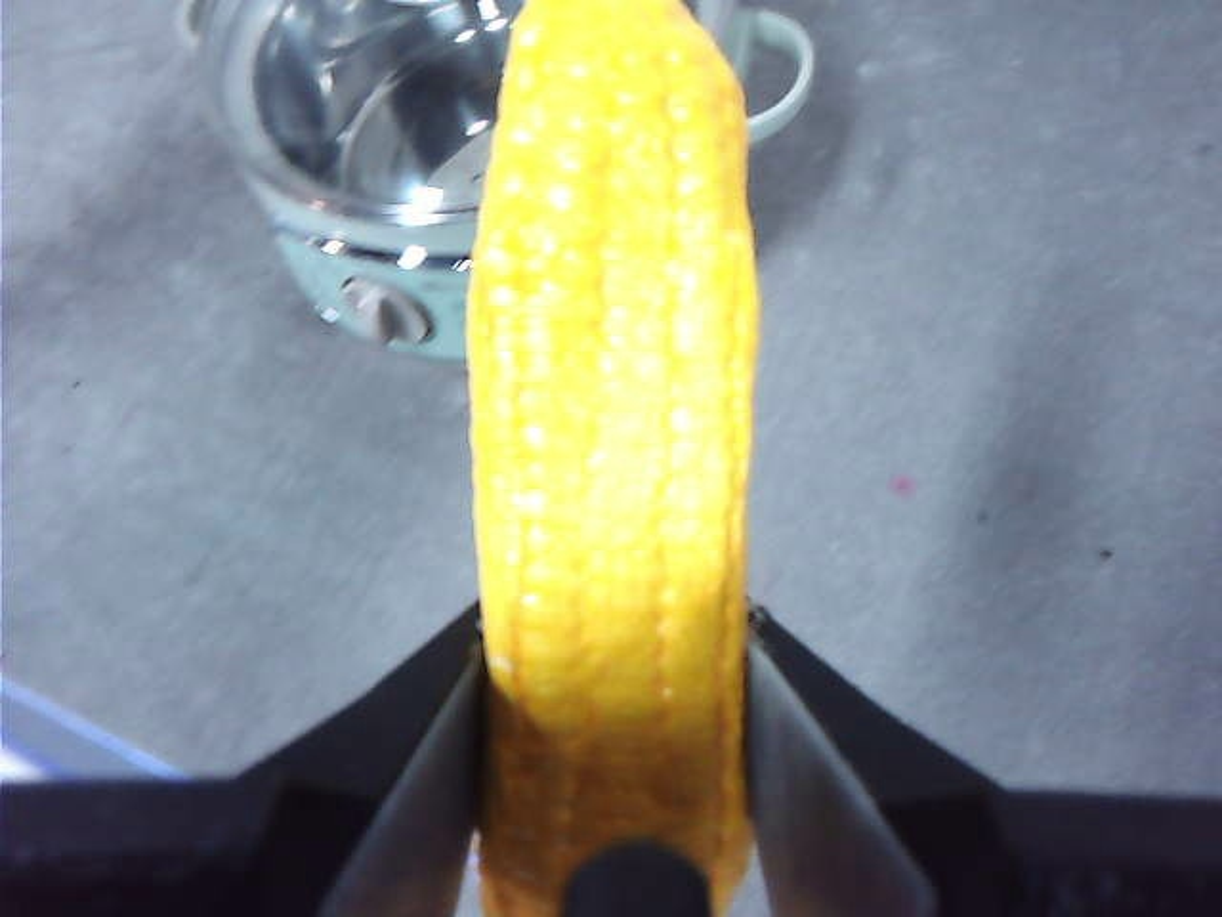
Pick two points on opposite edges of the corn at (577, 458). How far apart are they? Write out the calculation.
True size ~ 3.2 cm
Edges: (472, 458), (749, 458)
Size in pixels = 749 - 472 = 277 px
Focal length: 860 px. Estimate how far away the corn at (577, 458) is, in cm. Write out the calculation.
Distance = focal length * true size / size in pixels = 860 * 3.2 / 277 = 9.9 cm
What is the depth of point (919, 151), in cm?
48.3
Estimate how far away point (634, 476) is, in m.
0.097
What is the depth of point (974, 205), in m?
0.463
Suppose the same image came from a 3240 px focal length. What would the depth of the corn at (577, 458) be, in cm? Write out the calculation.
Distance = focal length * true size / size in pixels = 3240 * 3.2 / 277 = 37.4 cm
